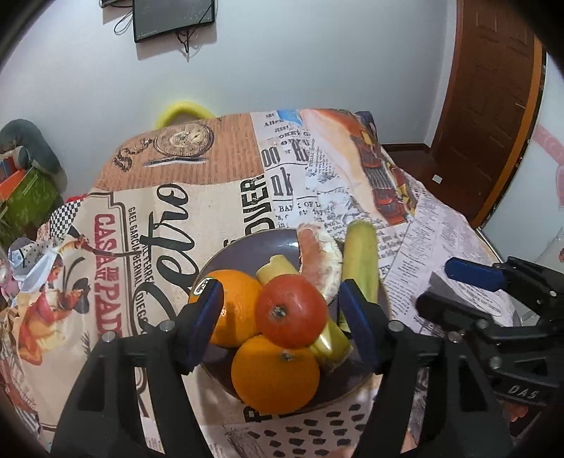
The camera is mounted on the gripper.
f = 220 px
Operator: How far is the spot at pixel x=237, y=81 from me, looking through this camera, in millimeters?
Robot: 947 millimetres
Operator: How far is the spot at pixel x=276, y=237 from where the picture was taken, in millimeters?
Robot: 251 millimetres
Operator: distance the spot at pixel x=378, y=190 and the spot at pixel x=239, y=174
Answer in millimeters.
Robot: 233 millimetres
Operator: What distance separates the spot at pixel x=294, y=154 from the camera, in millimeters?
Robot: 368 millimetres
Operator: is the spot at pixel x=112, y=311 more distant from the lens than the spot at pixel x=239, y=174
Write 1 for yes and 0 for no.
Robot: 0
